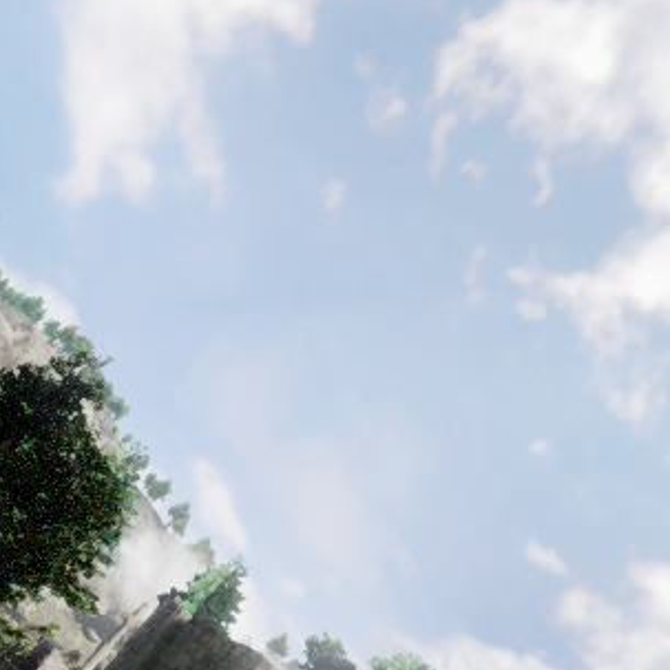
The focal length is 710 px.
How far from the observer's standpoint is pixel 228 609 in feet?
131

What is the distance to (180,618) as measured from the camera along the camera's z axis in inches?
995

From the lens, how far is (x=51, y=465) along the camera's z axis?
53.4ft

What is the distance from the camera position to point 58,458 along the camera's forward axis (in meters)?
16.9

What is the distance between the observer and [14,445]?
25289 mm

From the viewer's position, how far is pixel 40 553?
627 inches

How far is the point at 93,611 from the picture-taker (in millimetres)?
15962
